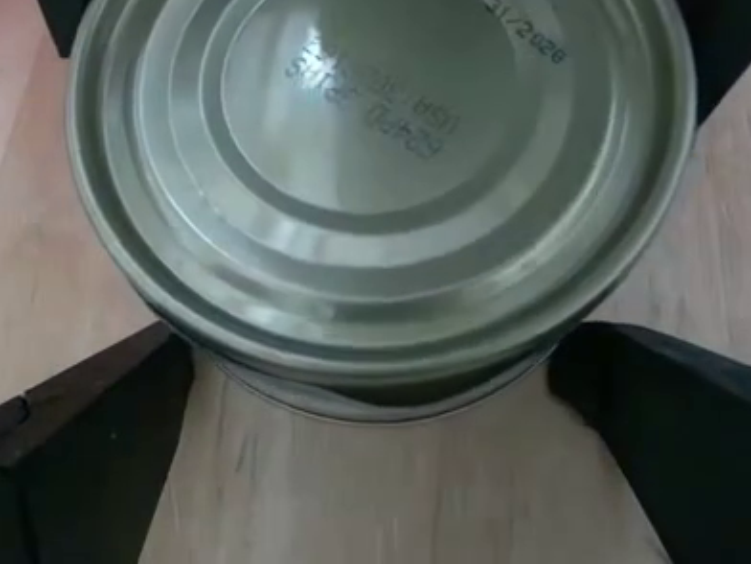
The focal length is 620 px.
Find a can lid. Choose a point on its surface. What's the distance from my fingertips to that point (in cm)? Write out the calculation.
Where the fingertips would meet: pixel (384, 334), depth: about 11.0 cm
Can lid: pixel (384, 121), depth: about 8.0 cm
Ahead = object depth - fingertip depth = 8.0 - 11.0 = -3.0 cm
Right of the fingertips: about -0.3 cm
Down from the fingertips: about -3.2 cm
Straight-line distance = sqrt(ahead^2 + right^2 + down^2) = sqrt((-3.0)^2 + (-0.3)^2 + (-3.2)^2) = 4.4 cm
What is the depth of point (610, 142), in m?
0.08
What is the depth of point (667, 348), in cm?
8.6
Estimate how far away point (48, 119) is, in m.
0.13
